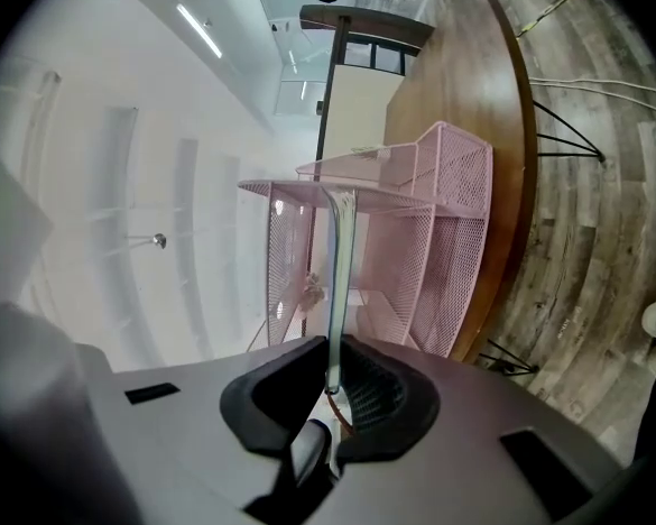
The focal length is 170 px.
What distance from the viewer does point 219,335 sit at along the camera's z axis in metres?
3.875

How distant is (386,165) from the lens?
27.9 cm

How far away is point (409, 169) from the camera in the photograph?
0.901 ft

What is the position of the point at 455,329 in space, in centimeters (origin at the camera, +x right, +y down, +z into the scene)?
(16.8, 9.1, 18.5)

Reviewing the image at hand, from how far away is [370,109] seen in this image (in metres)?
0.556

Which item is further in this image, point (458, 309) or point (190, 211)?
point (190, 211)

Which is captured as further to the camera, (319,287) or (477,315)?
(319,287)

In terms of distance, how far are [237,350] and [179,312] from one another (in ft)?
8.414

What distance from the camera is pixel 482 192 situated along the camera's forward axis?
0.139 metres

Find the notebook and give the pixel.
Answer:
(338, 283)

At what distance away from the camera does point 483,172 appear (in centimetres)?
13.3

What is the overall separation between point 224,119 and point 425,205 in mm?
3012

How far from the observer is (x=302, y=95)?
252.7 cm

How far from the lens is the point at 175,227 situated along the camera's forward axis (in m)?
2.390

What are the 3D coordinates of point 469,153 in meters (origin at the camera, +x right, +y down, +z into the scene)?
(0.155, -0.119, 0.131)

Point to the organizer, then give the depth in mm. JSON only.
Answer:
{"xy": [453, 192], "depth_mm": 141}

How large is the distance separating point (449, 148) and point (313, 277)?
1.780 feet

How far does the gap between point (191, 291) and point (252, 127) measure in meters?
3.278

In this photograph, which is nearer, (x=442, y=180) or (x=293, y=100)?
(x=442, y=180)
